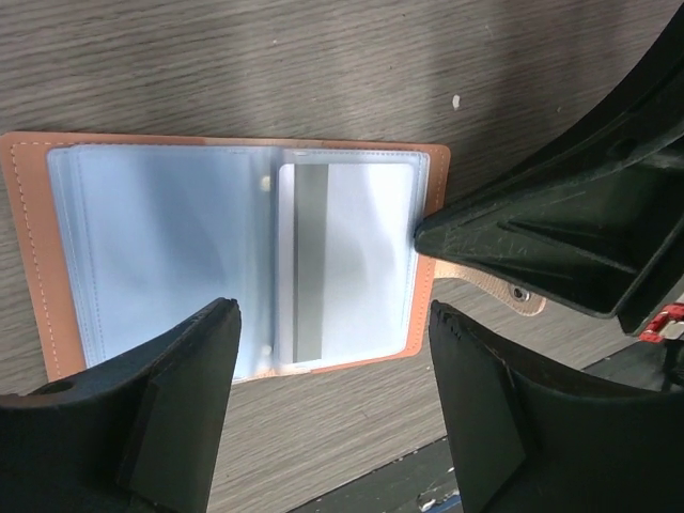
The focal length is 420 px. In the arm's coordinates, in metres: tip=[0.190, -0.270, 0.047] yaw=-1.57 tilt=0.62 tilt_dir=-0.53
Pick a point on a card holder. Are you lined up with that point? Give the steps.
Card holder: pixel (295, 229)
Spot straight below the gripper: (310, 279)
Offset right in the image: about -0.006 m
Offset up in the image: about 0.023 m
Image right, in the arm's axes = (cos(yaw), sin(yaw)) = (cos(-1.57), sin(-1.57)) = (0.001, -1.000)
Image up, in the arm's axes = (-sin(yaw), cos(yaw)) = (1.000, 0.001)
Move = offset right * image right + offset up * image up = -0.006 * (0.001, -1.000) + 0.023 * (1.000, 0.001) = (0.023, 0.006) m
Goal = tip + move = (0.190, -0.270) + (0.023, 0.006) = (0.213, -0.264) m
Length of the move = sqrt(0.023^2 + 0.006^2) = 0.024 m
Lined up (within 0.02 m)? 0.024 >= 0.02, so no
